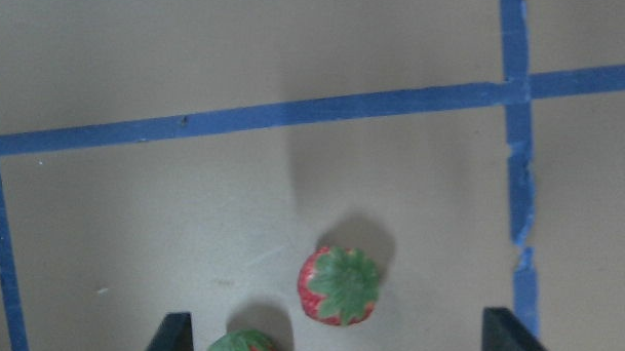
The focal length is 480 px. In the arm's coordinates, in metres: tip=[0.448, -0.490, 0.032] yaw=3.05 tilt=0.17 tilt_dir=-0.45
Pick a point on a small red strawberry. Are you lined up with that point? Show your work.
Small red strawberry: at (339, 277)
Spot straight below the gripper: (338, 302)
Error right in the picture ~ 0.000 m
Error up in the picture ~ 0.009 m
Picture right, in the arm's axes = (cos(yaw), sin(yaw)) = (cos(3.05), sin(3.05)) = (-0.996, 0.091)
Picture up, in the arm's axes = (-sin(yaw), cos(yaw)) = (-0.091, -0.996)
Move = error right * picture right + error up * picture up = 0.000 * (-0.996, 0.091) + 0.009 * (-0.091, -0.996) = (-0.001, -0.009) m
Goal = tip + move = (0.448, -0.490) + (-0.001, -0.009) = (0.447, -0.499) m
Length of the move = sqrt((-0.001)**2 + (-0.009)**2) = 0.009 m
Lined up (within 0.02 m)? 0.009 < 0.02, so yes
